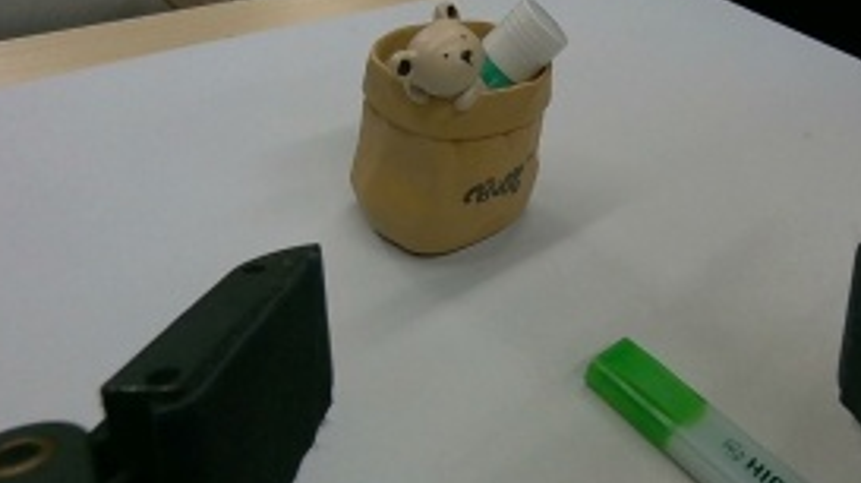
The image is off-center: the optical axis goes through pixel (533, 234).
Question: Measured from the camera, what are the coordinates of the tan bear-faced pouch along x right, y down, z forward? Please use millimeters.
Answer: (-34, -29, 268)

